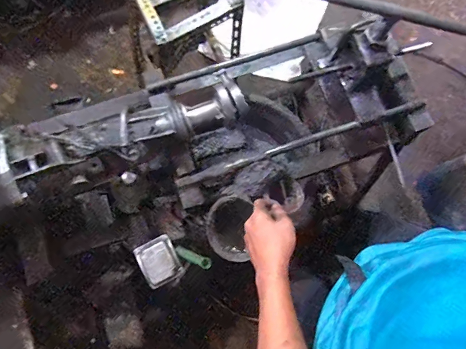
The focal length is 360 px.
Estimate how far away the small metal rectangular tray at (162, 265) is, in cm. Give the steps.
Opposite edges: (148, 241), (169, 282)
Actual size ≈ 9.1 cm
Size in the image = sqrt((169 - 148)^2 + (282 - 241)^2) = 46 px
Distance = focal length * actual size / size in the image = 360 * 9.1 / 46 = 71.2 cm
